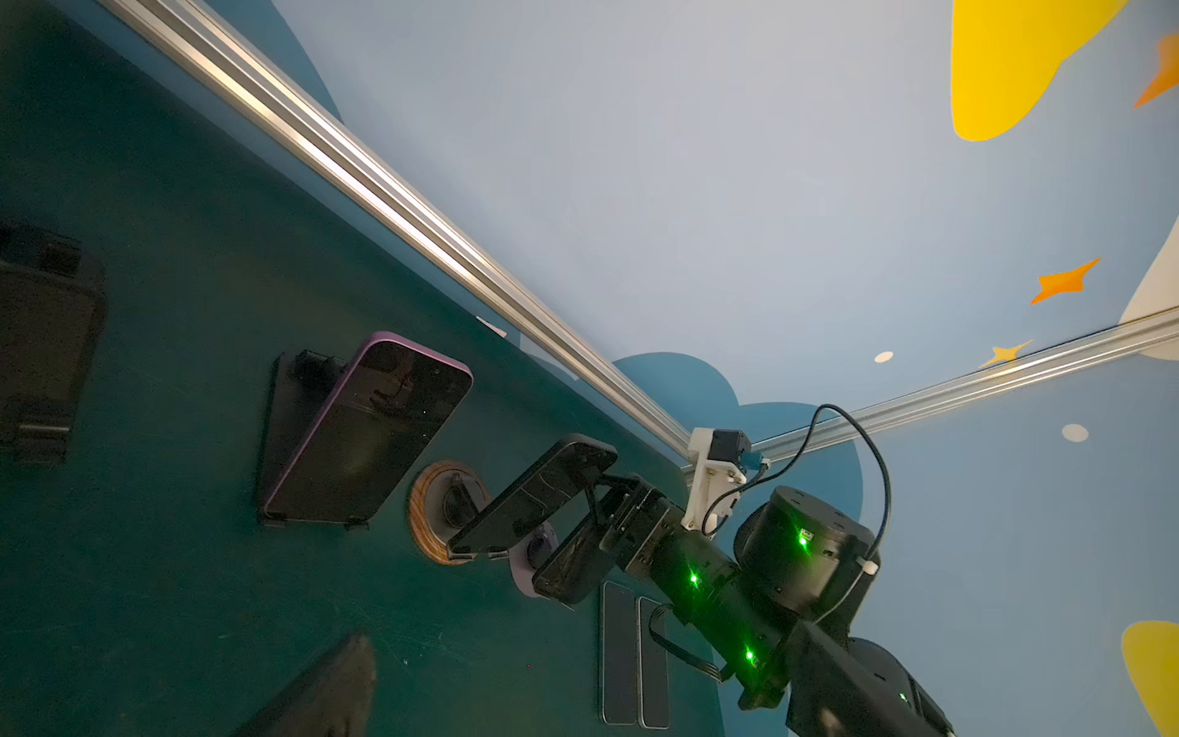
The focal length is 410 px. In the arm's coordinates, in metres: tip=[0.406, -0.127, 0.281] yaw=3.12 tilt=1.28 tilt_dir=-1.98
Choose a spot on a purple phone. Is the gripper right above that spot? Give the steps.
Purple phone: pixel (399, 390)
Spot straight below the gripper: (198, 700)
Error right in the image ≈ 0.004 m
Error up in the image ≈ 0.140 m
Image right, in the arm's axes = (cos(yaw), sin(yaw)) = (cos(3.12), sin(3.12)) = (-1.000, 0.022)
Image up, in the arm's axes = (-sin(yaw), cos(yaw)) = (-0.022, -1.000)
Move = error right × image right + error up × image up = 0.004 × (-1.000, 0.022) + 0.140 × (-0.022, -1.000) = (-0.007, -0.140) m
Goal = tip + move = (0.406, -0.127) + (-0.007, -0.140) = (0.399, -0.267) m
Length of the move = √((-0.007)² + (-0.140)²) = 0.140 m
Lined up (within 0.02 m)? 0.140 ≥ 0.02, so no
